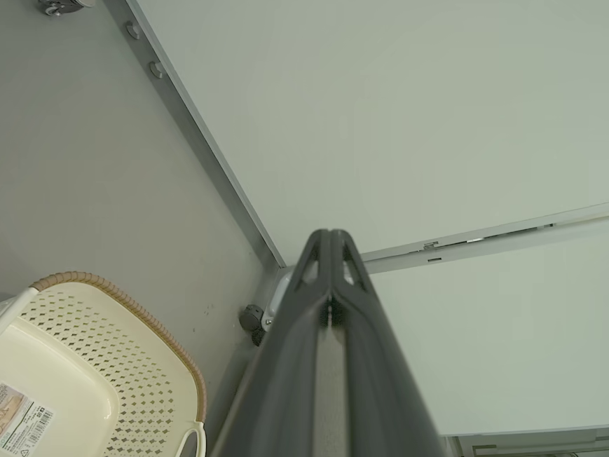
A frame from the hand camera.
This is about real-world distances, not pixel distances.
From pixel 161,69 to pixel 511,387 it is 1494 millimetres.
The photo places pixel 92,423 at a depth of 496 millimetres.
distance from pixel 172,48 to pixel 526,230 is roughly 944 millimetres
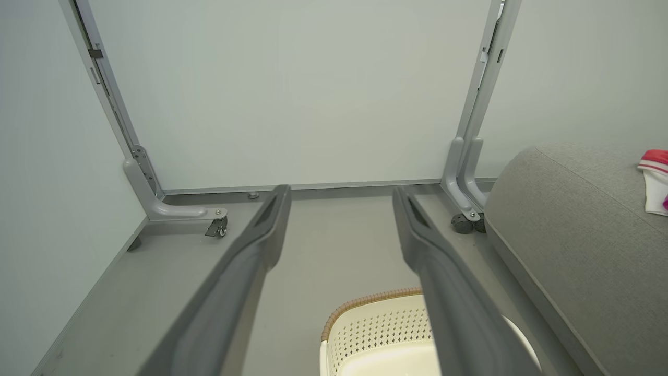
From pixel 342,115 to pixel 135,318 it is 757 millimetres.
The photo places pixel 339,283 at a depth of 679 millimetres.
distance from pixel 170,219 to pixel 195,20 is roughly 545 millimetres
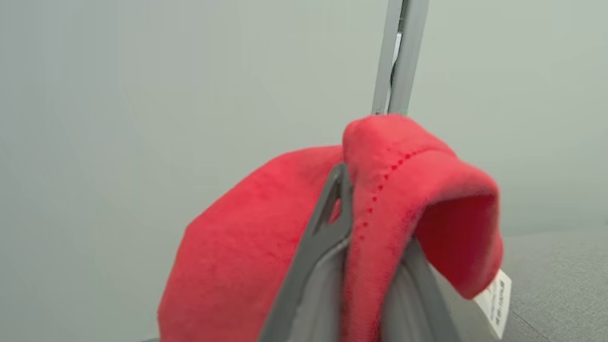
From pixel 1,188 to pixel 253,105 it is 390 millimetres.
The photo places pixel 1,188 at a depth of 600 millimetres.
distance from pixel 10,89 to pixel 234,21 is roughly 326 millimetres
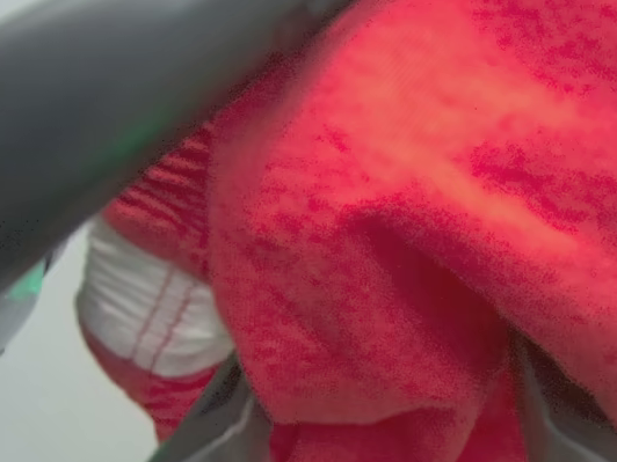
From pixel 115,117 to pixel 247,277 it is 27 millimetres.
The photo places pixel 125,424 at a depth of 727 millimetres.
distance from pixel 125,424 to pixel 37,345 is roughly 152 millimetres
